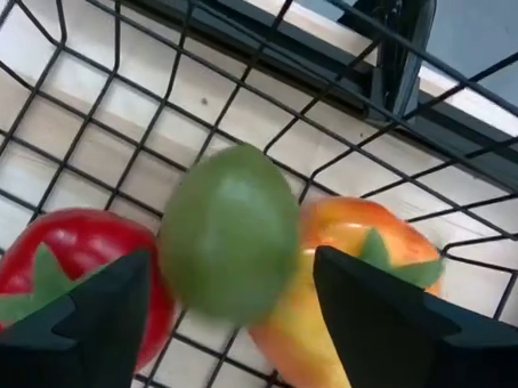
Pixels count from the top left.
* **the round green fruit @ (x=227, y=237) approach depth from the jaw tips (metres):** 0.005
